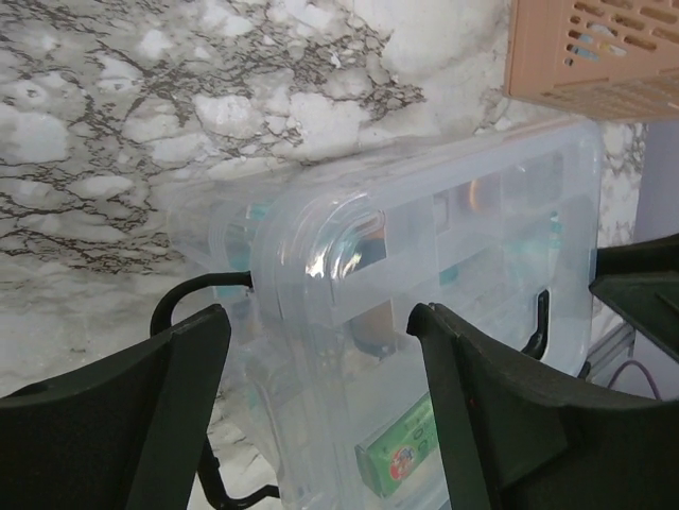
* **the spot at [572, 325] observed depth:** 27.0cm
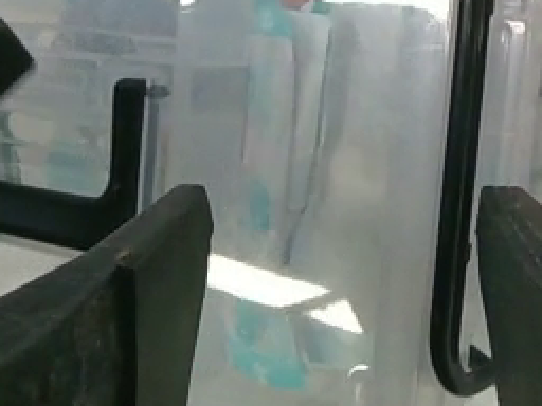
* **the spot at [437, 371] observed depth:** 17.0cm
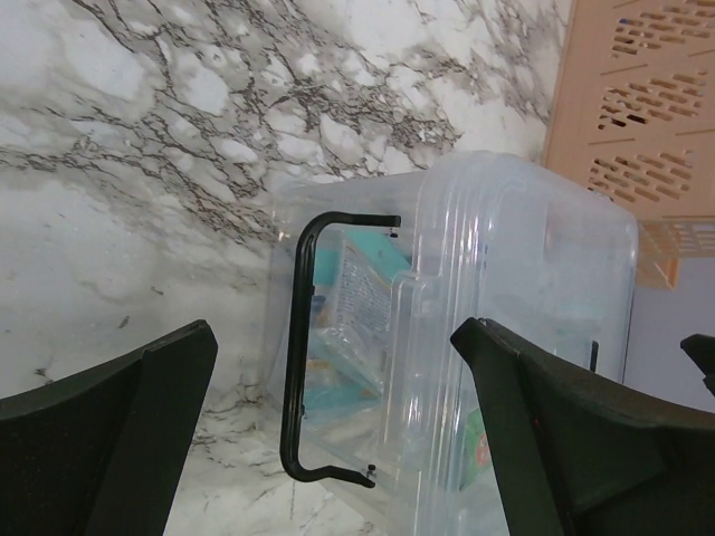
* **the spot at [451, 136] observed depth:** 35.9cm
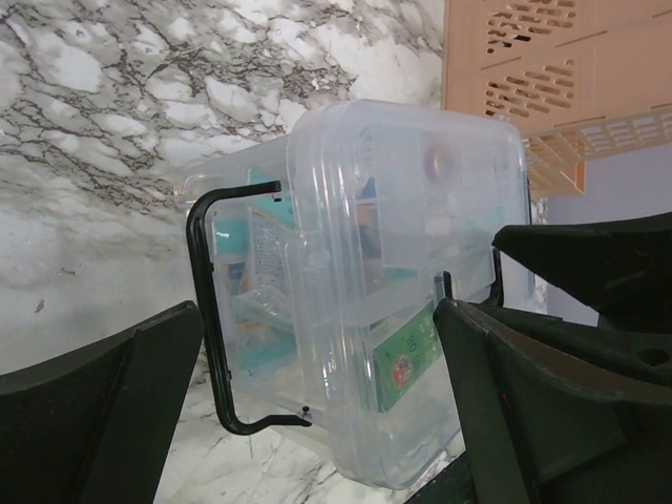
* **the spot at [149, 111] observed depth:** 22.8cm
